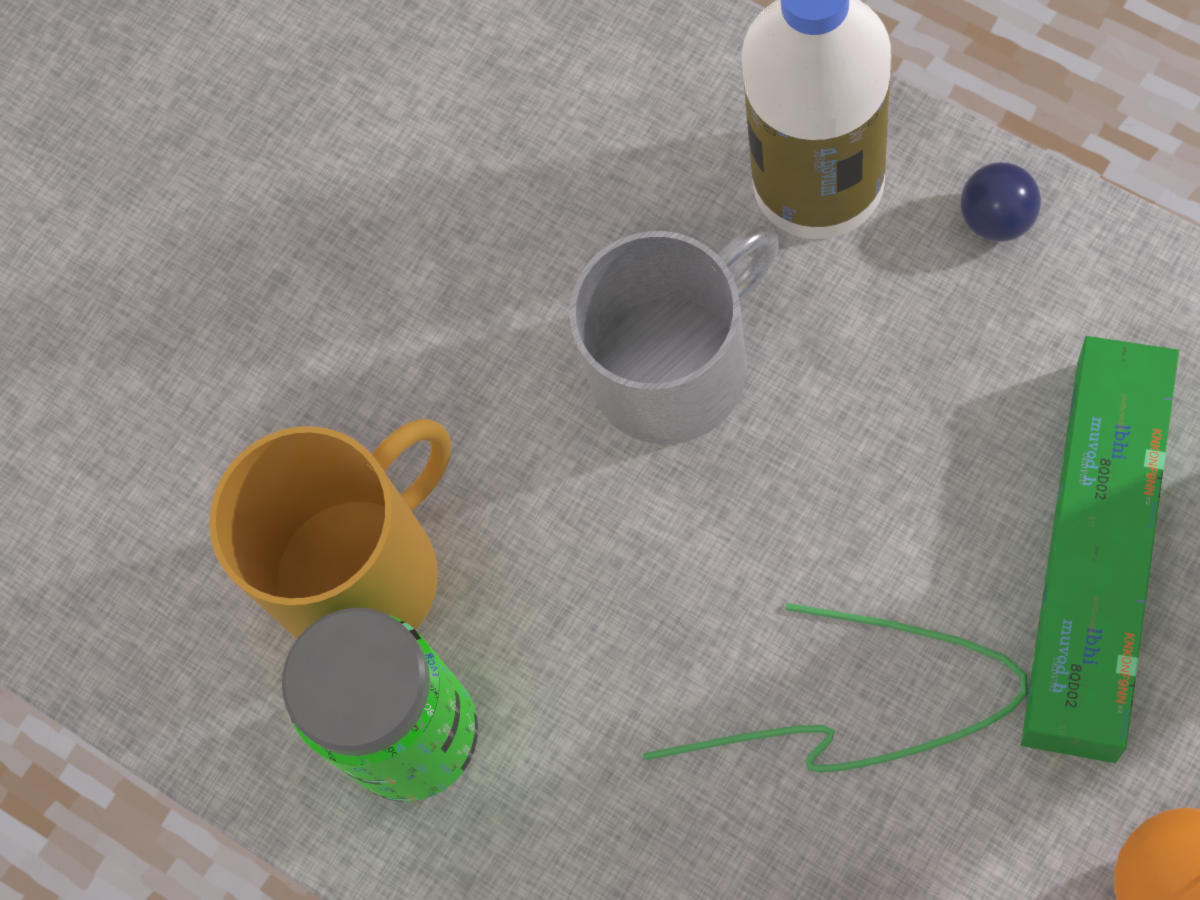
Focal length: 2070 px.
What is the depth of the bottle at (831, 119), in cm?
97.6
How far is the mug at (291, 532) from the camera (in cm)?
101.0
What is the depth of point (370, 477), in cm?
98.7
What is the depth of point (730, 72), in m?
1.100
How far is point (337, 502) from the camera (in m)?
1.040
